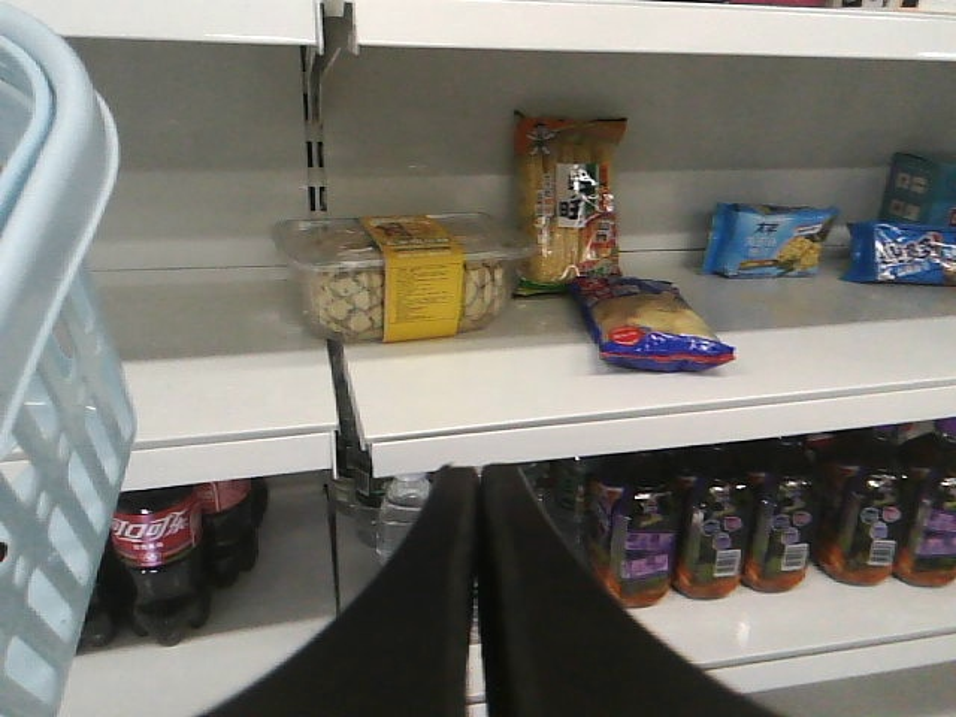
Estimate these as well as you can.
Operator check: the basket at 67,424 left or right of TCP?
left
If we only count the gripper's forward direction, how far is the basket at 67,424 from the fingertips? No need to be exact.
8 cm
